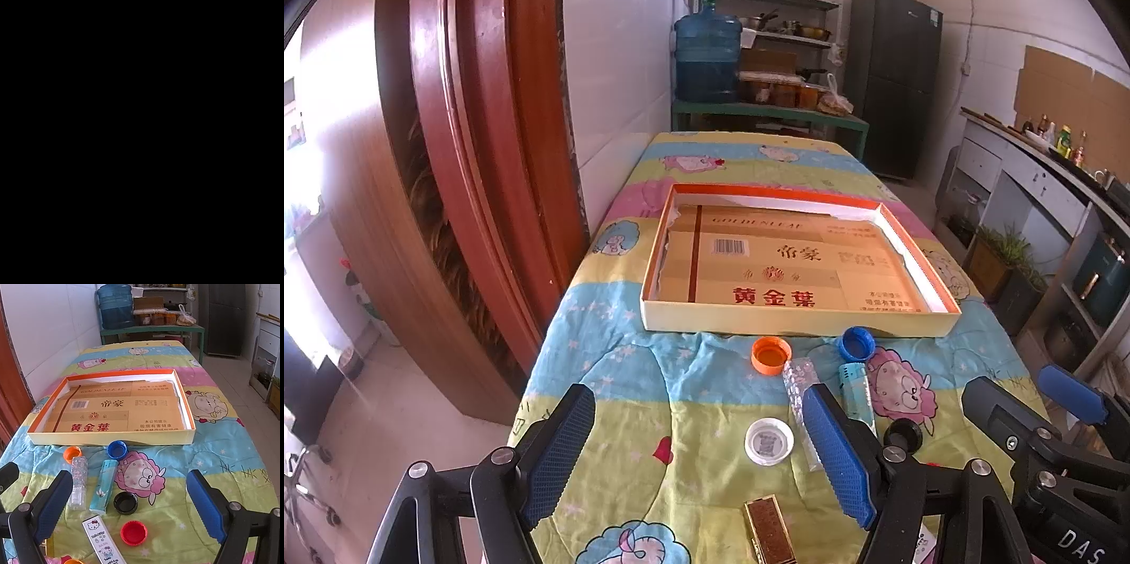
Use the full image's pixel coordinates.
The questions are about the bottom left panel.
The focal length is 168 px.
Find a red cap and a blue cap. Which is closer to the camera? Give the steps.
Red cap: pixel (134, 532), depth: about 17.0 cm
Blue cap: pixel (117, 449), depth: about 26.6 cm
Comparison: 17.0 < 26.6
Answer: red cap
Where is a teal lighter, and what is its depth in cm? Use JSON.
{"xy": [104, 485], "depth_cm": 21.4}
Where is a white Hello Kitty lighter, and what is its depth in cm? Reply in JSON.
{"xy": [104, 546], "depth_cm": 15.3}
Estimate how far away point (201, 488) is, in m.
0.088
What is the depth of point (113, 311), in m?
1.075
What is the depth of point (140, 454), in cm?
25.7
